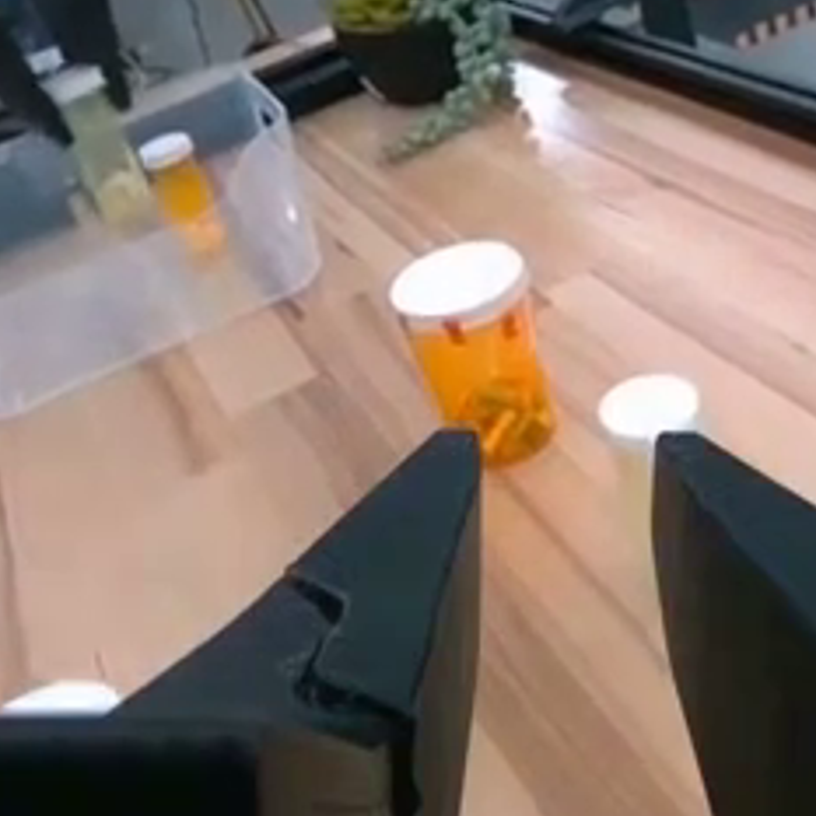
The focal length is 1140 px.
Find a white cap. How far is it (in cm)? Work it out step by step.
Location: (460, 285)
Opposite edges: (393, 283), (527, 283)
Span in pixels = 527 - 393 = 134 px
Physical span ≈ 4.7 cm
Distance = focal length * physical span / span in pixels = 1140 * 4.7 / 134 = 40.0 cm
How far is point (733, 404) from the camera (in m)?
0.393
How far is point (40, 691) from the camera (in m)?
0.359
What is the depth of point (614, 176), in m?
0.570
